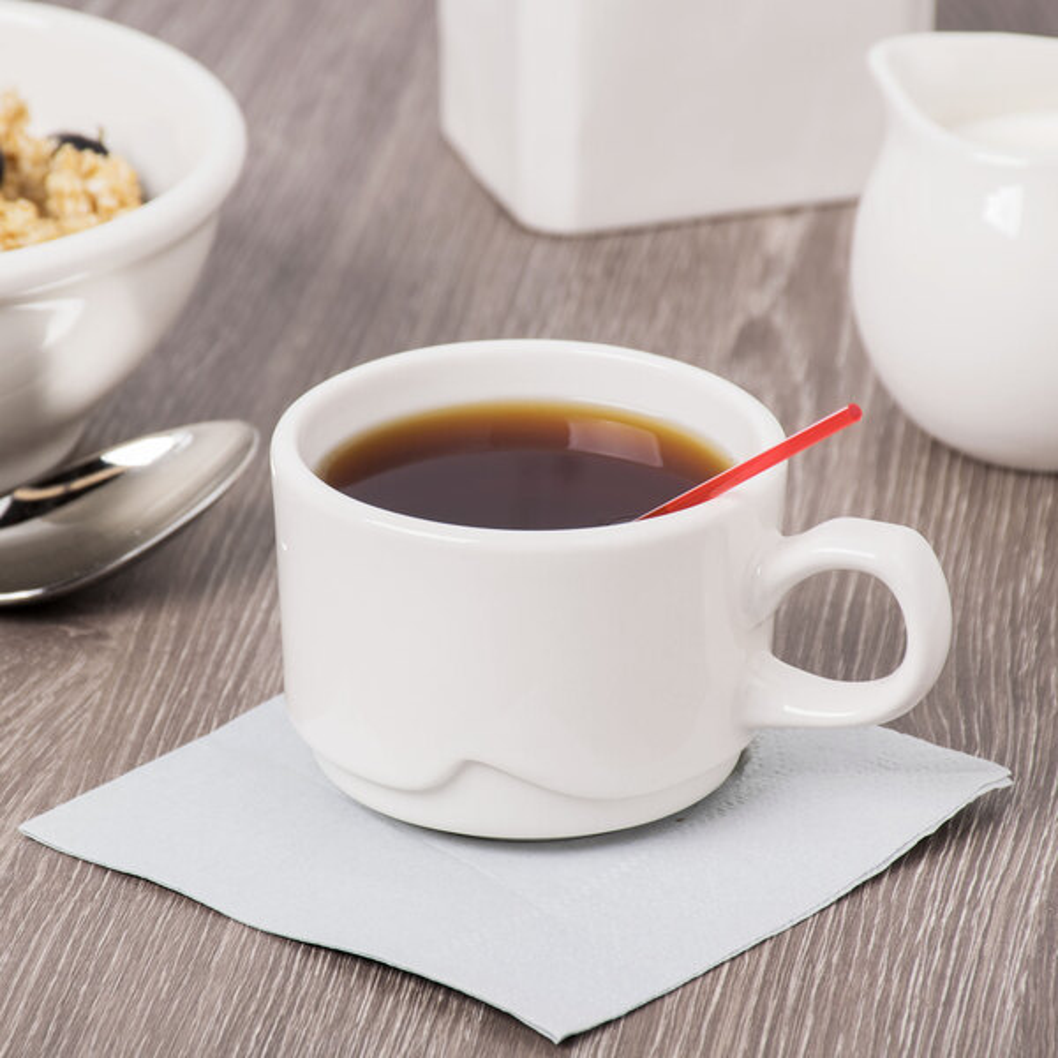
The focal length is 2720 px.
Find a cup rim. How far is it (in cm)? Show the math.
Position in the image: (577, 536)
Edge pixels: (270, 452), (785, 466)
Size in pixels = √((785 − 270)² + (466 − 452)²) = 515 px
True size ≈ 8.2 cm
Depth = focal length × true size ÷ size in pixels = 2720 × 8.2 ÷ 515 = 43.3 cm
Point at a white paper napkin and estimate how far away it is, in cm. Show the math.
Position in the image: (501, 889)
Edge pixels: (29, 833), (1009, 783)
Size in pixels = √((1009 − 29)² + (833 − 783)²) = 981 px
True size ≈ 15.9 cm
Depth = focal length × true size ÷ size in pixels = 2720 × 15.9 ÷ 981 = 44.1 cm
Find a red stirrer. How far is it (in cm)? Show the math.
Position in the image: (760, 462)
Edge pixels: (637, 521), (859, 409)
Size in pixels = √((859 − 637)² + (521 − 409)²) = 249 px
True size ≈ 4.0 cm
Depth = focal length × true size ÷ size in pixels = 2720 × 4.0 ÷ 249 = 43.7 cm
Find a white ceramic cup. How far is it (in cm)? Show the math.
Position in the image: (558, 610)
Edge pixels: (283, 600), (949, 632)
Size in pixels = √((949 − 283)² + (632 − 600)²) = 667 px
True size ≈ 10.6 cm
Depth = focal length × true size ÷ size in pixels = 2720 × 10.6 ÷ 667 = 43.2 cm
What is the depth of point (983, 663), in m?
0.51
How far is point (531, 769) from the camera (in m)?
0.43
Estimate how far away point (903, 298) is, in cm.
58.2
